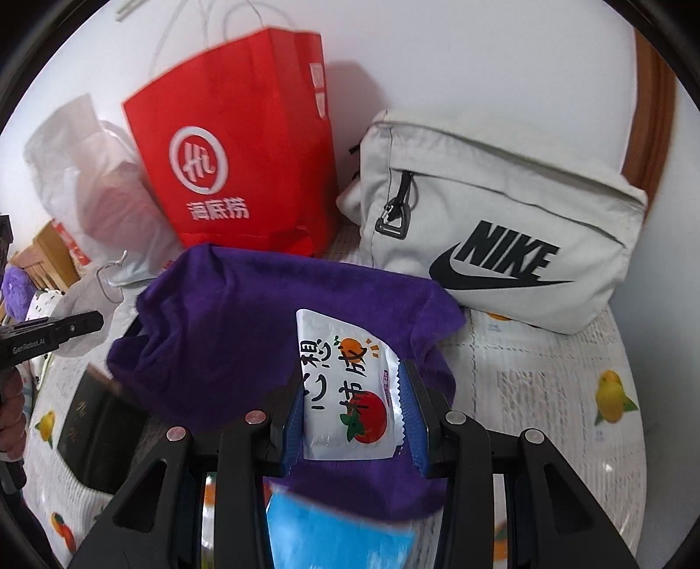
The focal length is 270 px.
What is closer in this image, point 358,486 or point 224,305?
point 358,486

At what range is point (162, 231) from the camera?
32.8cm

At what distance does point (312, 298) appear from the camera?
286 mm

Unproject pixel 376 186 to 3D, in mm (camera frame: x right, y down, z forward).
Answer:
(21, -113, 256)

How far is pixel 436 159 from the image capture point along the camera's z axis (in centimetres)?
20.8

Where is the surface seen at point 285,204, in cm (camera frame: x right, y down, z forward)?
(-7.1, -9.5, 25.6)

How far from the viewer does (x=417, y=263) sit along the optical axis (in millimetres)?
253

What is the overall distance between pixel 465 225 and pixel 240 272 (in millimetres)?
257

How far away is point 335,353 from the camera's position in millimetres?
114

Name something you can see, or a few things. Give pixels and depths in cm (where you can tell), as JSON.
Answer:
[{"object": "pale grey Nike bag", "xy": [503, 228], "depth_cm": 20.1}, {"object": "white snack packet", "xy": [350, 385], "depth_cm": 10.8}, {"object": "blue pack", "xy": [337, 534]}, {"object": "dark book", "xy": [101, 420]}, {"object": "net", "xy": [88, 289]}]

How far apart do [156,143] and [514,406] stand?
465 mm

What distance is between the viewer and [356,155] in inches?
12.89

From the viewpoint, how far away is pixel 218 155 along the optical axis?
219 mm

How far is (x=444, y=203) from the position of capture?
0.710ft

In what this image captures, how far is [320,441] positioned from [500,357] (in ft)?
0.68

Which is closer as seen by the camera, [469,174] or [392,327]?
[469,174]

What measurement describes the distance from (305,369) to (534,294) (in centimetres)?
22.3

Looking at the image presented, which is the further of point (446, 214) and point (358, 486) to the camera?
point (446, 214)
